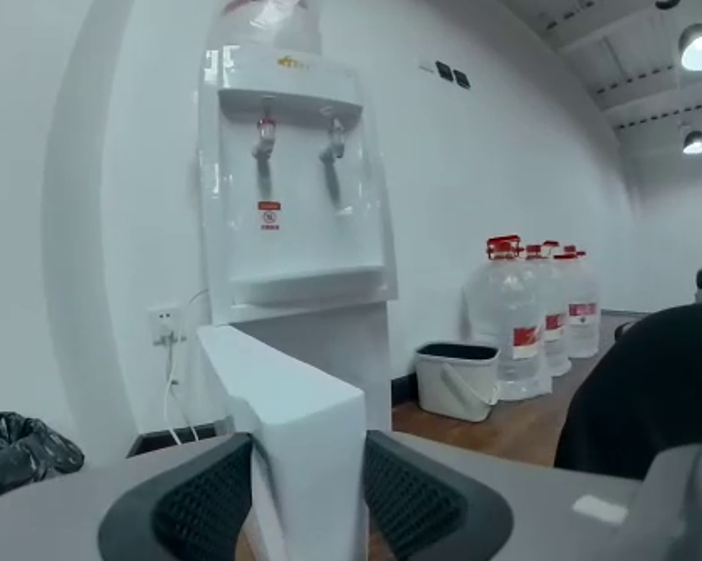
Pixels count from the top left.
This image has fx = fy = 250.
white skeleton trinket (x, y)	No white skeleton trinket in view.
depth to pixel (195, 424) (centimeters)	51
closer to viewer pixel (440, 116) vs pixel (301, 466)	pixel (301, 466)
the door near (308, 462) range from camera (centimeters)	7
